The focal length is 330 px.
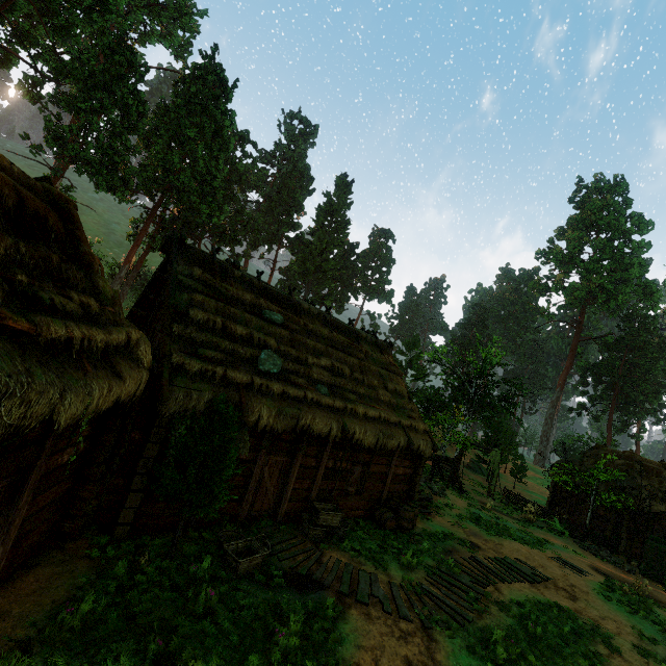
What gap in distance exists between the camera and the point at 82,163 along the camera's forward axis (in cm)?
2802

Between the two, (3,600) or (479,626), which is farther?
(479,626)

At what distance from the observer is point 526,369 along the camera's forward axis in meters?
68.6

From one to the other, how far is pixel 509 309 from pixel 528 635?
68844mm

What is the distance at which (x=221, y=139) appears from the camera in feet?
115

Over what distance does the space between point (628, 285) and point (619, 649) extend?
57.0 m

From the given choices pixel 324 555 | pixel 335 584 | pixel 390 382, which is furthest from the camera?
pixel 390 382

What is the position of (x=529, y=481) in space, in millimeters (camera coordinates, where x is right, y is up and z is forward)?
(27336, -20665, 46406)

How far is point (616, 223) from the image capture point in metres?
55.1

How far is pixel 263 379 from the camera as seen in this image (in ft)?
32.9

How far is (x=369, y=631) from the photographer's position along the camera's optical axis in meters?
7.11

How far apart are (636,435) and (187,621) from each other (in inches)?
2784

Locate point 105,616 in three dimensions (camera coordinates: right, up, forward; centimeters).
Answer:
(-374, -467, 548)

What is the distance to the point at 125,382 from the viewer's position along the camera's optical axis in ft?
19.1

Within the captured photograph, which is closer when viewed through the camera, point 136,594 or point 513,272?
point 136,594

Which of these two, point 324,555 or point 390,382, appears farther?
point 390,382

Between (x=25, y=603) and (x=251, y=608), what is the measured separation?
371 centimetres

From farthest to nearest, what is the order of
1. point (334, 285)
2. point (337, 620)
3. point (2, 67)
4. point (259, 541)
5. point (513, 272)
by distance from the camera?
point (513, 272), point (334, 285), point (2, 67), point (259, 541), point (337, 620)

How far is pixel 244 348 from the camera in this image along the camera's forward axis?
33.9 feet

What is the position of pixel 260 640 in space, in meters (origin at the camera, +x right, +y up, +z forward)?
(-1.30, -5.53, 5.98)

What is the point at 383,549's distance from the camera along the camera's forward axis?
10961mm

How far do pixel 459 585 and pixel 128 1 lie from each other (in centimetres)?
5986

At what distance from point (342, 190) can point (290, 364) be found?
50.3 m
